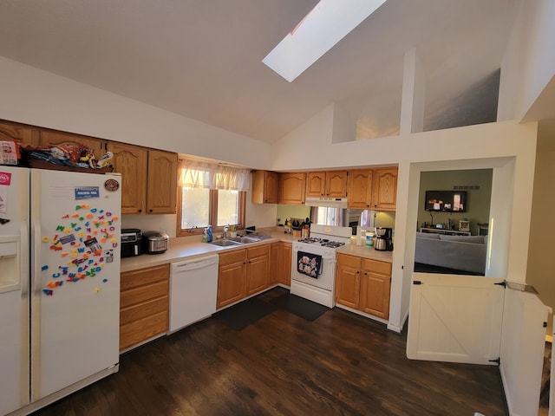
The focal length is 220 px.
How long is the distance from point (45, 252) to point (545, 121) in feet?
12.9

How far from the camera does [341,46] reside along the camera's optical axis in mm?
2184

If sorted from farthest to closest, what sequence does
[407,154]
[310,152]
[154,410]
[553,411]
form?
[310,152] → [407,154] → [154,410] → [553,411]

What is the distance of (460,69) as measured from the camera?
273cm

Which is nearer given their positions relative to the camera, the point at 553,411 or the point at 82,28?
the point at 553,411

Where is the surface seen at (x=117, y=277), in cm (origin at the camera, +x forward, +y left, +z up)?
(185, 134, -58)

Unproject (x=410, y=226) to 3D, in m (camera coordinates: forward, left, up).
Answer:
(2.72, -1.63, -0.23)

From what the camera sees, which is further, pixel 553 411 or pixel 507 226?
pixel 507 226

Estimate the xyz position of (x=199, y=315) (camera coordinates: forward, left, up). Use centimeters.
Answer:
(261, 92, -127)

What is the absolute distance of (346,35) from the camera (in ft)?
6.81

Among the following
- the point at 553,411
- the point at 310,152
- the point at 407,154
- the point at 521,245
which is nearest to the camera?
the point at 553,411

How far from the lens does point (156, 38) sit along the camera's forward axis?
5.87ft

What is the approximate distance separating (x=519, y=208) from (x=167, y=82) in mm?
3452

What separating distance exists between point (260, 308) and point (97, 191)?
234 centimetres

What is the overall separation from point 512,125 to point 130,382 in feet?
12.9

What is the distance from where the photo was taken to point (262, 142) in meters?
3.78

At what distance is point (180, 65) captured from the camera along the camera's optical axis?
6.83 ft

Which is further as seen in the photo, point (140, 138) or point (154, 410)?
point (140, 138)

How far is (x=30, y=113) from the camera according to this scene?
175 cm

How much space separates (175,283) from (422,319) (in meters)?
2.57

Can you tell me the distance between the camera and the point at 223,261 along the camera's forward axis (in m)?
2.89

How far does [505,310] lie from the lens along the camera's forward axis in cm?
205

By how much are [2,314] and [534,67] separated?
3805 millimetres
